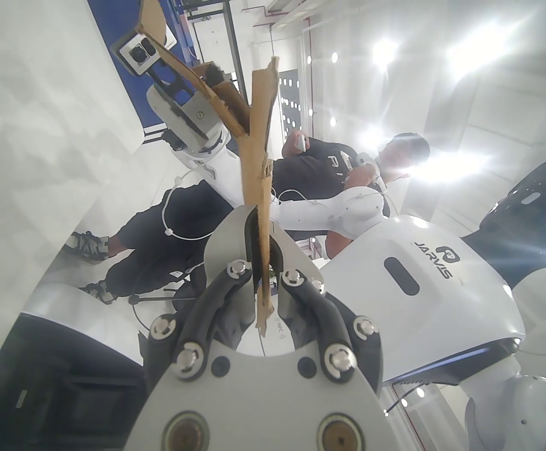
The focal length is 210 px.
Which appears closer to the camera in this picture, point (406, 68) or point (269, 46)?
point (406, 68)

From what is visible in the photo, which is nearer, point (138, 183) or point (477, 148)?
point (138, 183)

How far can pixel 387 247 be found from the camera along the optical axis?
36.0cm

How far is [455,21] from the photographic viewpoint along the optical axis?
3.015 m

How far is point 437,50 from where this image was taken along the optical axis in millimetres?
3410

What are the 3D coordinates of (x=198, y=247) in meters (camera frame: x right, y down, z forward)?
(-0.264, 0.085, 0.804)

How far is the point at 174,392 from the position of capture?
5.3 centimetres

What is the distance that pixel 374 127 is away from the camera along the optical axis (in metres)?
5.066

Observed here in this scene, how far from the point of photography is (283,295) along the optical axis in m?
0.090

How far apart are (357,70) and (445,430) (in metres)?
7.848

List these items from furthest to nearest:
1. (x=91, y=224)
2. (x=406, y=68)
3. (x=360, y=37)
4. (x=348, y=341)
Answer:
(x=360, y=37) > (x=406, y=68) > (x=91, y=224) > (x=348, y=341)

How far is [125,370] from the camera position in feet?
2.025

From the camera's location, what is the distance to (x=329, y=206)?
0.558 m

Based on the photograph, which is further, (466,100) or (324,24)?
(324,24)

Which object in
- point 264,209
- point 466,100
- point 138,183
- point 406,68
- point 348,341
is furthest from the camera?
point 406,68

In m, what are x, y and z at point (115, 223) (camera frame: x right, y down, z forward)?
(-1.004, -0.016, 1.335)

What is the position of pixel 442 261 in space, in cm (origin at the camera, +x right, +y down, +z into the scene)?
(27.3, 5.5, 30.0)

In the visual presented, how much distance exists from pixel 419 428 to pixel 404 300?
5264 mm

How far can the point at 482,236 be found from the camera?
1.244 ft

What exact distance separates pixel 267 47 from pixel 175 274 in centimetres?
745.9

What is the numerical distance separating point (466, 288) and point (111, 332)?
35.58 inches

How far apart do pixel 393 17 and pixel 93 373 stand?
6.571m

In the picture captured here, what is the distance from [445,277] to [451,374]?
0.164 m
